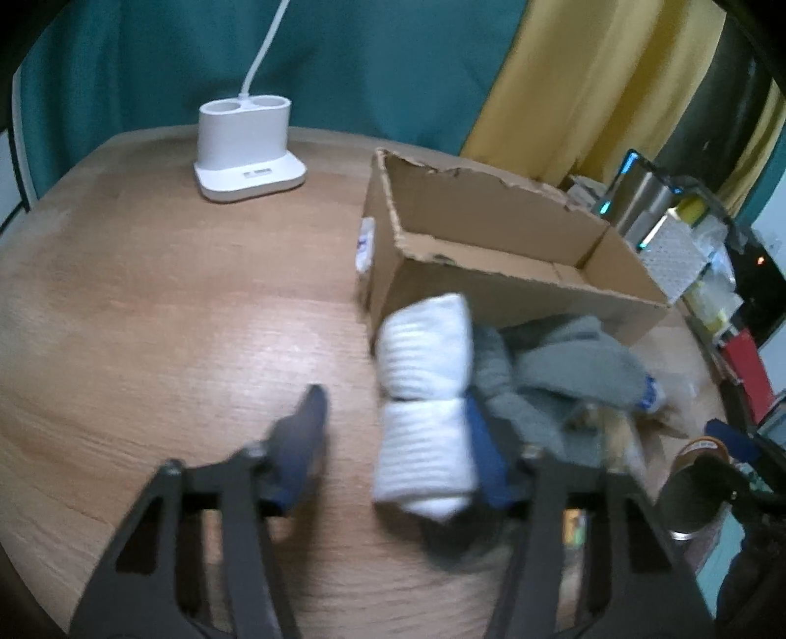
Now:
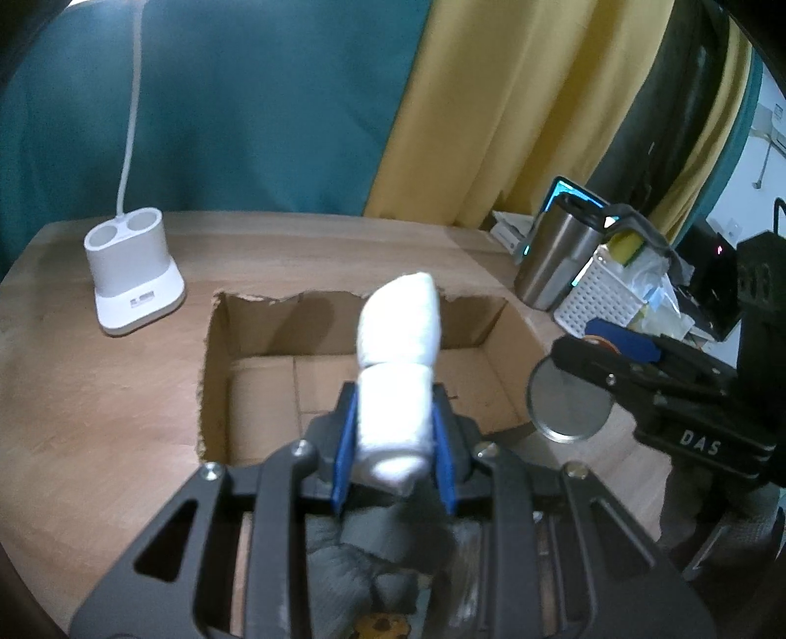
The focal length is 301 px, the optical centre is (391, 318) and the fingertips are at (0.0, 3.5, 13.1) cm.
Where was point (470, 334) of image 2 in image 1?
[577, 252]
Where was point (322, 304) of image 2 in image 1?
[472, 186]
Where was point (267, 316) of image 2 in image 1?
[422, 184]
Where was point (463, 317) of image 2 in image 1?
[576, 231]
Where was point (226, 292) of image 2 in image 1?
[388, 152]
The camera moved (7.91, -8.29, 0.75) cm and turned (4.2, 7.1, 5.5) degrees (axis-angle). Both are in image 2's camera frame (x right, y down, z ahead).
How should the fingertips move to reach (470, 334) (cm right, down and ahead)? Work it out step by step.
Match in image 1: (577, 252)
Lens distortion: too large to triangulate
Depth by eye ≈ 29.4 cm
Right of the camera ≈ 7.9 cm
Down from the camera ≈ 1.5 cm
From the fingertips = (right, down, depth) - fingertips = (7.9, 1.5, 29.4) - (0.0, 3.5, 13.1) = (7.9, -2.0, 16.3) cm
Is that point where the fingertips would close? no
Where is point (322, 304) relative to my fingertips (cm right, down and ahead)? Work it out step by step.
Match in image 1: (472, 186)
Lens distortion: too large to triangulate
Depth by eye ≈ 21.5 cm
Right of the camera ≈ -5.1 cm
Down from the camera ≈ -1.0 cm
From the fingertips = (right, down, depth) - fingertips = (-5.1, -1.0, 21.5) - (0.0, 3.5, 13.1) = (-5.1, -4.5, 8.4) cm
Is that point where the fingertips would close? no
